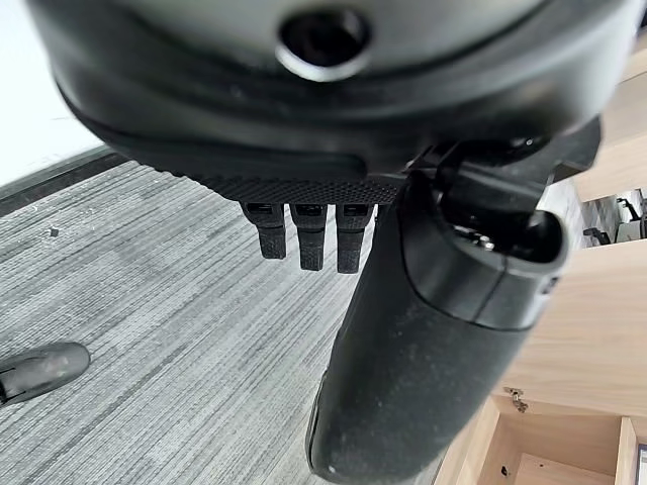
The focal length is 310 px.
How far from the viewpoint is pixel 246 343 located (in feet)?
2.048

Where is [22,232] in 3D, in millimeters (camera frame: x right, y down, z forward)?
(-457, -30, 437)

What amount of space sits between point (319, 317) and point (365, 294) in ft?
2.322

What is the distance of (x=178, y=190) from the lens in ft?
1.897

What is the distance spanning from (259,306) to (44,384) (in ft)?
1.123

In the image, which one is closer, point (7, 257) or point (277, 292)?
point (7, 257)

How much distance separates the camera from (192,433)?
0.540 meters

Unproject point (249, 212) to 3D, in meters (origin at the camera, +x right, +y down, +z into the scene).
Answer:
(-0.036, -0.017, 0.125)

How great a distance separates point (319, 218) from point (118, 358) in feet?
1.763

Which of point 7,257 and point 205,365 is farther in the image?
point 205,365

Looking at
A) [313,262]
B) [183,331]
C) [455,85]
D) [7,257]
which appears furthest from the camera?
[183,331]

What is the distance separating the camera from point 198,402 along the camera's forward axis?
1.814 ft

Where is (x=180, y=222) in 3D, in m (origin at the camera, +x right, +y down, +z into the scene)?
(-0.296, -0.059, 0.573)

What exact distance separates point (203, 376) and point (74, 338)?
0.681ft

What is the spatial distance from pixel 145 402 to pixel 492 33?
639 mm

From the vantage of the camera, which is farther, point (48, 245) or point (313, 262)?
point (48, 245)

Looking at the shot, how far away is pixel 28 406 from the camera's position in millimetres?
423

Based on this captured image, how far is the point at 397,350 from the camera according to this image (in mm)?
62

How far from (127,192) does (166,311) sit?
0.217m

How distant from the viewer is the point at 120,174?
52.4cm

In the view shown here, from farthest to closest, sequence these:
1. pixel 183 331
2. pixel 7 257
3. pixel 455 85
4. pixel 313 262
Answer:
pixel 183 331
pixel 7 257
pixel 313 262
pixel 455 85

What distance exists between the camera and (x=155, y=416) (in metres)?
0.512

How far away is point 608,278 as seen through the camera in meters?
0.782
